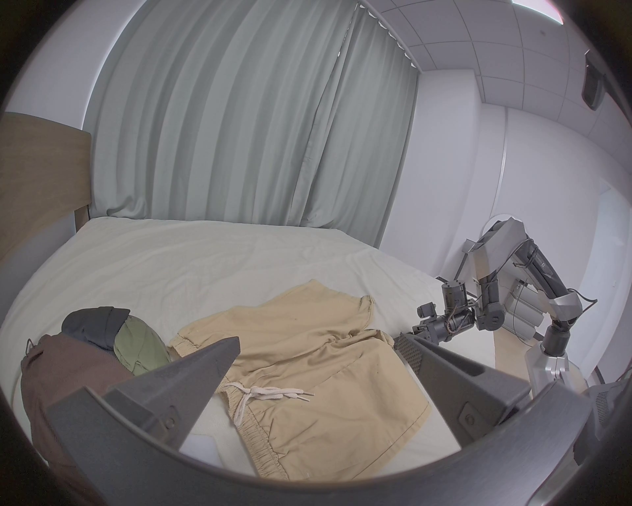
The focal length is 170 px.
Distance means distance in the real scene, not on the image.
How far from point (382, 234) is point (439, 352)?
2.247m

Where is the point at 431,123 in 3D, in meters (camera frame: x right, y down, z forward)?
(1.480, -1.680, 1.588)

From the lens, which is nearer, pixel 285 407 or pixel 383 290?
pixel 285 407

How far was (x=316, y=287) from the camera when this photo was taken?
0.557m

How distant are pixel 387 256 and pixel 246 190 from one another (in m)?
1.125

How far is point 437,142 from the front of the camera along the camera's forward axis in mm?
1620

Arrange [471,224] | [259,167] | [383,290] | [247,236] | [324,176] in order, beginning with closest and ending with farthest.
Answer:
[383,290], [247,236], [259,167], [324,176], [471,224]

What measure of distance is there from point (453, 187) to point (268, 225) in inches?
86.25

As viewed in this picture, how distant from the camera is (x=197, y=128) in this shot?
0.697 meters

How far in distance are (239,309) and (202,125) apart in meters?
1.032

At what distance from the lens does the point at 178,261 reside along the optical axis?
463 mm

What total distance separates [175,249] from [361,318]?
67.6 centimetres

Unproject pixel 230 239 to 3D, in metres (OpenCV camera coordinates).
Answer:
(-0.414, -0.066, 0.769)

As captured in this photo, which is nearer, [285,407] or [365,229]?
[285,407]

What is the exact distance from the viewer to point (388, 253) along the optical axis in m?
2.208

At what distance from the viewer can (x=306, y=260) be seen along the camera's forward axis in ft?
2.518

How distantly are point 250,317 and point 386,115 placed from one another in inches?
84.72

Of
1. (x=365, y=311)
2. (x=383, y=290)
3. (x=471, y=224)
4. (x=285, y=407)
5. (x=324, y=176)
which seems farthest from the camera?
(x=471, y=224)

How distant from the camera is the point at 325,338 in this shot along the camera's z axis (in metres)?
0.310

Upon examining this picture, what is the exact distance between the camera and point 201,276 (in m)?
0.435

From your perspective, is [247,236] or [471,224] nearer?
[247,236]

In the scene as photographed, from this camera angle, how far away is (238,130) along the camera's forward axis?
844 mm

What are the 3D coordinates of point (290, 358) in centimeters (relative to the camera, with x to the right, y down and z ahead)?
(-4.3, 17.7, 25.9)
